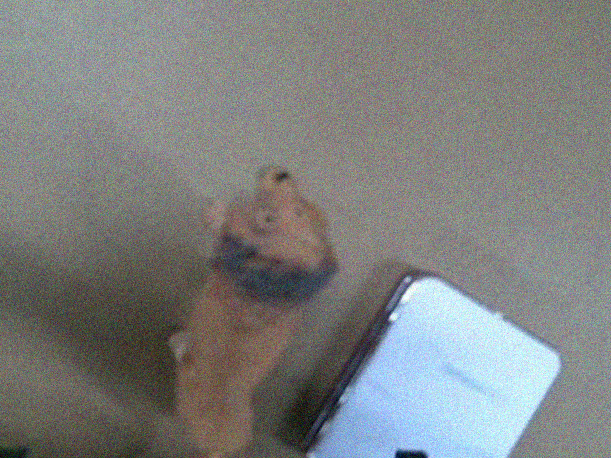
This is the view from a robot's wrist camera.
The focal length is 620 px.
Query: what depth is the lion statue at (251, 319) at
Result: 0.178m
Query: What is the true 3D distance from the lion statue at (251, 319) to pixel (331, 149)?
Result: 0.084m
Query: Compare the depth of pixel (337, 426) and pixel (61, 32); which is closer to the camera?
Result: Pixel (61, 32)
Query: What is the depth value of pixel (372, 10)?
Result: 0.233m
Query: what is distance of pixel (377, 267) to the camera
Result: 0.247m
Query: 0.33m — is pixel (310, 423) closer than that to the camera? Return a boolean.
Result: True
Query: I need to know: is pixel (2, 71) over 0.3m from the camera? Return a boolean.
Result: False
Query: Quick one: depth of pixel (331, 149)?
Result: 0.235m
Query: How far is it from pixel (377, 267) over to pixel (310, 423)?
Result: 0.068m
